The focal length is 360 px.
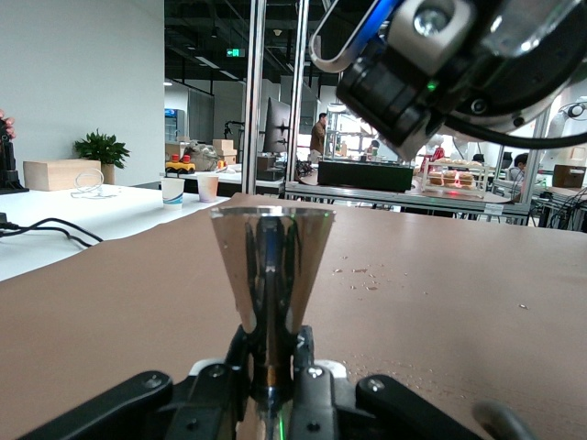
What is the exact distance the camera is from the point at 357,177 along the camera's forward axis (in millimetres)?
1870

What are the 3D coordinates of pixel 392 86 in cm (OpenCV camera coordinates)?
(5.3, -7.6, 19.6)

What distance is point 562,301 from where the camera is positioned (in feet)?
1.74

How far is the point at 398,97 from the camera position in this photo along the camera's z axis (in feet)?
0.64

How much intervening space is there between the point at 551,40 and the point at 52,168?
1.35 metres

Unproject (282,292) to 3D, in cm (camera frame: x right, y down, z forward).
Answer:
(-0.4, 2.2, 11.3)

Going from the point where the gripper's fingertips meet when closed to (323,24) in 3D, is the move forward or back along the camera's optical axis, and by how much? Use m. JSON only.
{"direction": "forward", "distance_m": 0.057}

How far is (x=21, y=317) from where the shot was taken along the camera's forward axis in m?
0.37

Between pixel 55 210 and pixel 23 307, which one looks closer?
pixel 23 307

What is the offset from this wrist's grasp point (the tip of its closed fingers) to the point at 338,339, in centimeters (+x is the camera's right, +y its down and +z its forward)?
(5.6, 6.1, 21.4)

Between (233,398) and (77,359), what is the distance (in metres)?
0.27

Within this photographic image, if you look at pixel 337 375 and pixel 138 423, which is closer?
pixel 138 423

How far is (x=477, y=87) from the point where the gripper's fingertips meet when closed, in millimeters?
179

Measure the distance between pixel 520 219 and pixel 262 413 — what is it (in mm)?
1936

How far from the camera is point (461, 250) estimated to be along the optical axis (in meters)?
0.77

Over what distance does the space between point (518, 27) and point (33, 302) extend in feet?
1.66

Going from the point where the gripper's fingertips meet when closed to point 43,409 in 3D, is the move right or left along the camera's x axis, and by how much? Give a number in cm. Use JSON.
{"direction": "left", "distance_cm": 17.0}

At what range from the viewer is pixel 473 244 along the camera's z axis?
0.84 meters

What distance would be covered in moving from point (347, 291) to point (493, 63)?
1.224ft

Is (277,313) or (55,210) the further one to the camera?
(55,210)

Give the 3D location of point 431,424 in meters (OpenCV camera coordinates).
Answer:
(0.035, 0.053, 0.092)

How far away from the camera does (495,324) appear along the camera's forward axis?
44.1 centimetres

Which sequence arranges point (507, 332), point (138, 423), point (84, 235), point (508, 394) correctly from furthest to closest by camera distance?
point (84, 235) > point (507, 332) > point (508, 394) > point (138, 423)

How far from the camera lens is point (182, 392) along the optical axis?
0.11 m

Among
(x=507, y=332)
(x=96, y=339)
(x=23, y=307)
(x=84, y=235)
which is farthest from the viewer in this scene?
(x=84, y=235)

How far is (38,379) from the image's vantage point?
0.923 ft

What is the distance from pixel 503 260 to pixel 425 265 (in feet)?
0.67
